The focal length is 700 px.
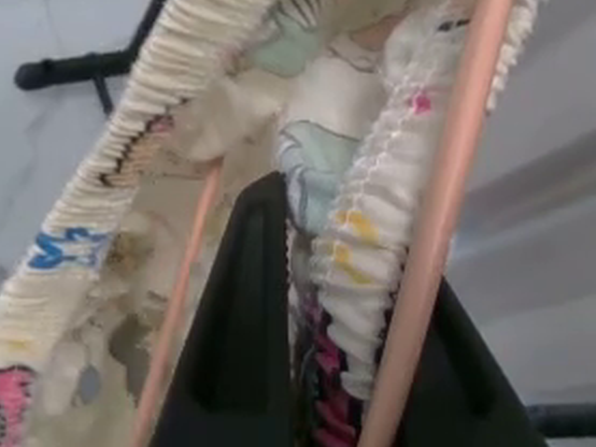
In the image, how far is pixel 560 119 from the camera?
1.091 metres

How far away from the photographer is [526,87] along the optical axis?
1128 millimetres

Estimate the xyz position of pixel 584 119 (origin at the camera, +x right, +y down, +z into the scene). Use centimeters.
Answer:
(42.5, -15.6, 105.7)

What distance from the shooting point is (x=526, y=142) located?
1151 millimetres

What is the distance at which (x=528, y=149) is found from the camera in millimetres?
1150

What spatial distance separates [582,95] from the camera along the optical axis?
1.053 metres

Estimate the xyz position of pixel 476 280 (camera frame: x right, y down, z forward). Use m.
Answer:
(0.324, 0.104, 1.289)

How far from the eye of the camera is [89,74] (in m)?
1.187

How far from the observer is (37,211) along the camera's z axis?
3.617 ft

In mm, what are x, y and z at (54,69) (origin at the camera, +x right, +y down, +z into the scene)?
(-410, -260, 1144)

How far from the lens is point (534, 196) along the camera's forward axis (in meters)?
1.159

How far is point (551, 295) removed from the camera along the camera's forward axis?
3.843 feet
